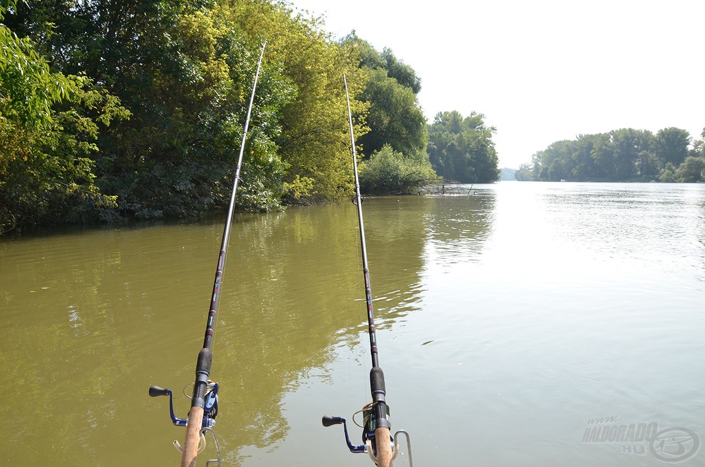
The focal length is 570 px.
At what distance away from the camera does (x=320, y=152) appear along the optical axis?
93.6 ft

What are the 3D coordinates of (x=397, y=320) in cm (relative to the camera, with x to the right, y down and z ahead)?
(57, 111, 720)

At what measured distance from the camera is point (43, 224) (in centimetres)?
1859

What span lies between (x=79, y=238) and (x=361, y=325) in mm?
11336

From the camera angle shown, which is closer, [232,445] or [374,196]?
[232,445]

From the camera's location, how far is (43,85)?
26.9 feet

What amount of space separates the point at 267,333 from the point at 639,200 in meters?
37.8

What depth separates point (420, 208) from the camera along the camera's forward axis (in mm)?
29578

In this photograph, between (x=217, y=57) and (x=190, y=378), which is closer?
(x=190, y=378)

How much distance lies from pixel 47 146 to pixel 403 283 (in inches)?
420

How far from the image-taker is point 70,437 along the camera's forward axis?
406 cm

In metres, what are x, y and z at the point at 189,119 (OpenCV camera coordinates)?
(-5.81, -4.08, 20.17)

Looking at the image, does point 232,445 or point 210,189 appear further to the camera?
point 210,189

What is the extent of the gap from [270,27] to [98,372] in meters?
22.4

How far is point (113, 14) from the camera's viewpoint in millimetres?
18656

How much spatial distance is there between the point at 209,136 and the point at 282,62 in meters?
5.74

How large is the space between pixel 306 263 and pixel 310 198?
21.8 meters

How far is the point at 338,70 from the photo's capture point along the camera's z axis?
3123cm

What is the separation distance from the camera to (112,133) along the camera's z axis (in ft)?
64.2

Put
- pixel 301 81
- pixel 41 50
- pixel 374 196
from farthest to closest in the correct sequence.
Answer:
pixel 374 196 > pixel 301 81 > pixel 41 50

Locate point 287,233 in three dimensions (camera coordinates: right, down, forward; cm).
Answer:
(-194, -1, 1697)

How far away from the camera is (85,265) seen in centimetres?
1103

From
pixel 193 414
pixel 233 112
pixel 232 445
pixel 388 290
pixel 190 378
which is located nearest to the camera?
pixel 193 414
